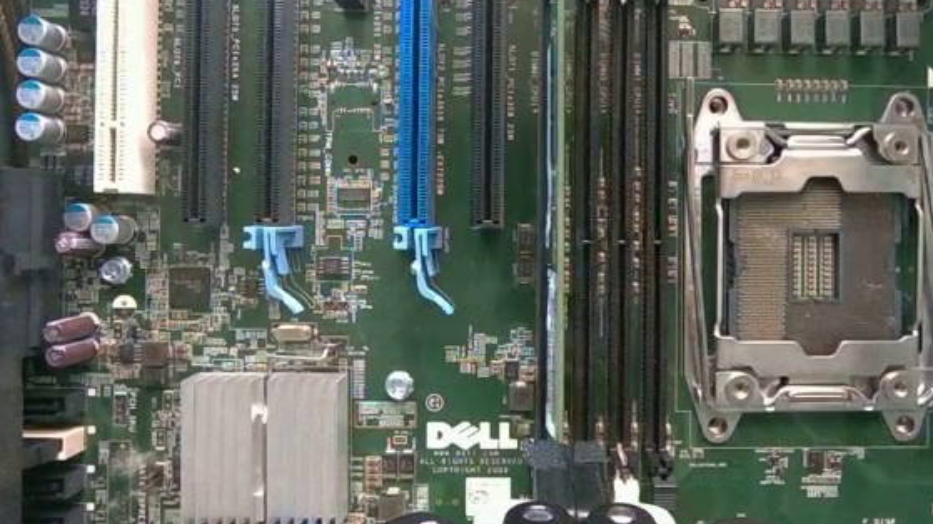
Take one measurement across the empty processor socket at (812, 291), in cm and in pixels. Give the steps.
True span ≈ 8.4 cm
Endpoints: (809, 410), (817, 123)
Span in pixels = √((817 − 809)² + (410 − 123)²) = 287 px
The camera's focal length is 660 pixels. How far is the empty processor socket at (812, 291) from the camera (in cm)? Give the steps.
Depth = focal length × true span / span in pixels = 660 × 8.4 / 287 = 19.3 cm
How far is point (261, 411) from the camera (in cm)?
18.6
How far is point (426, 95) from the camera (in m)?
0.19
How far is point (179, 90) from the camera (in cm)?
19.4
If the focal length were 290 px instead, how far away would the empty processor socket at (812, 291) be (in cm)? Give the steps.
Depth = focal length × true span / span in pixels = 290 × 8.4 / 287 = 8.5 cm
